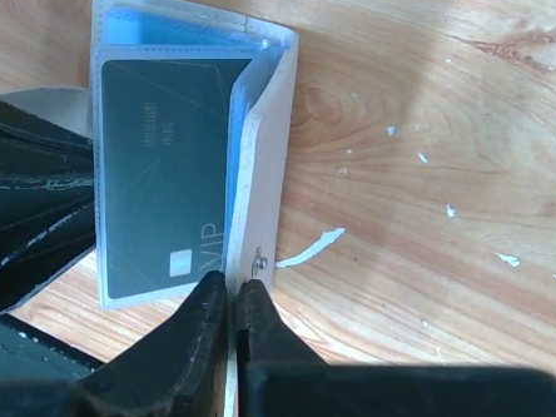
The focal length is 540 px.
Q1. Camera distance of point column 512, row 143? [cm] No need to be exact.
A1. about 17 cm

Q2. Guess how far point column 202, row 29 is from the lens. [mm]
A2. about 190 mm

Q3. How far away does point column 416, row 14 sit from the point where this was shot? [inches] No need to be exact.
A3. about 7 in

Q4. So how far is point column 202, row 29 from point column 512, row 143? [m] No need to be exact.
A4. about 0.11 m

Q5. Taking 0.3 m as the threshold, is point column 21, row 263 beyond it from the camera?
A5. no

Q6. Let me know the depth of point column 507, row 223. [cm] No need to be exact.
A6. about 18 cm

